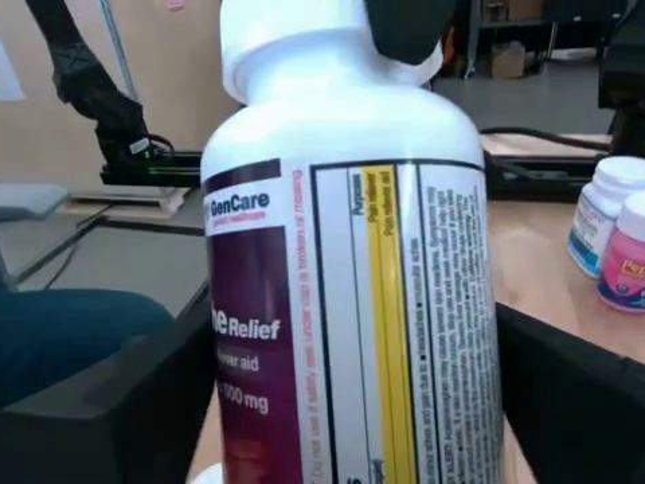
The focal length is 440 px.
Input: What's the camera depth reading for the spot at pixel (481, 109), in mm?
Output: Approx. 2945 millimetres.
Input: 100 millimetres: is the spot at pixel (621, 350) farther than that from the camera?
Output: Yes.
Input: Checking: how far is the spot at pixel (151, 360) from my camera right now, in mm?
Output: Approx. 71 millimetres.
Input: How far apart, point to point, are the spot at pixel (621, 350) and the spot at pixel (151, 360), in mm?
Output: Approx. 311 millimetres.
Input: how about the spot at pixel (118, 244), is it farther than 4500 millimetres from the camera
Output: No.
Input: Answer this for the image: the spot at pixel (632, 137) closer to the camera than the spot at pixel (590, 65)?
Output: Yes.
